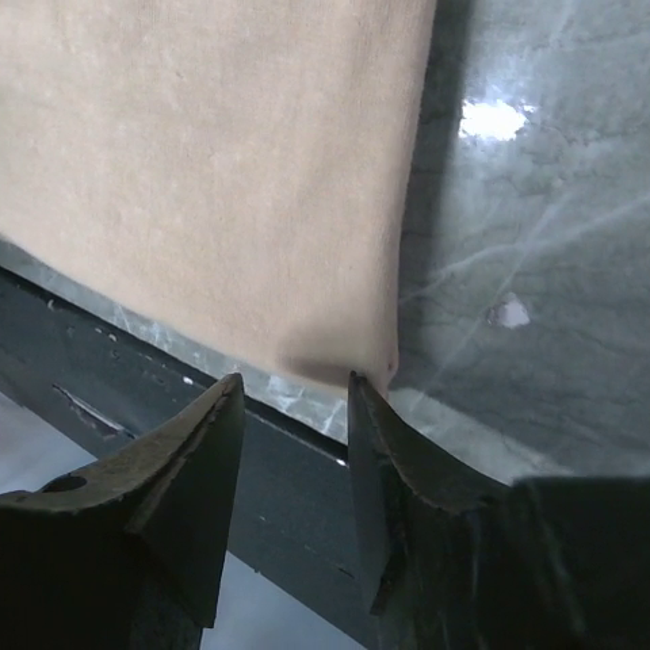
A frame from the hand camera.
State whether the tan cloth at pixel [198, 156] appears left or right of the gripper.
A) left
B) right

A

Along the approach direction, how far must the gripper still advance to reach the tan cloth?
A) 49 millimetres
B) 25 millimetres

A

